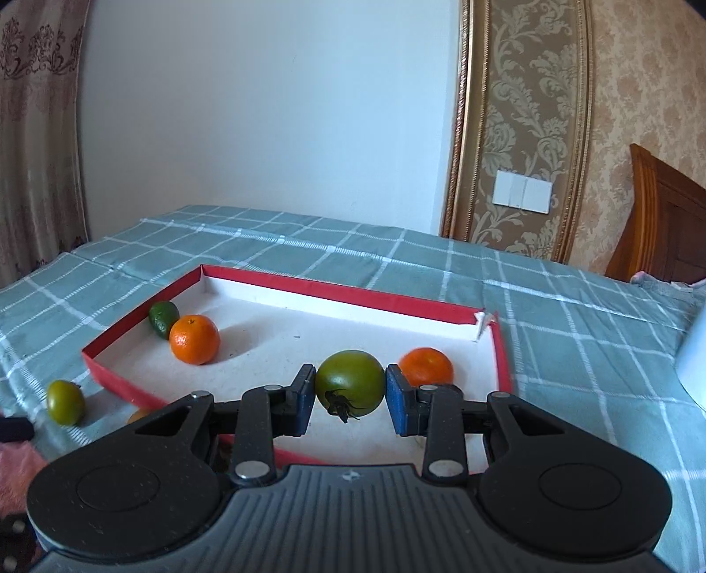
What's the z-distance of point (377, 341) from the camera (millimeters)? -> 302 mm, roughly.
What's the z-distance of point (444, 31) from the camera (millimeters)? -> 653 mm, roughly.
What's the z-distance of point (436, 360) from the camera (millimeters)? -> 231 mm, roughly.
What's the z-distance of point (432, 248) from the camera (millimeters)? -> 558 mm, roughly.
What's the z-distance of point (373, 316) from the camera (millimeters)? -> 325 mm, roughly.
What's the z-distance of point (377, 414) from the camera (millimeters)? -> 227 mm, roughly.
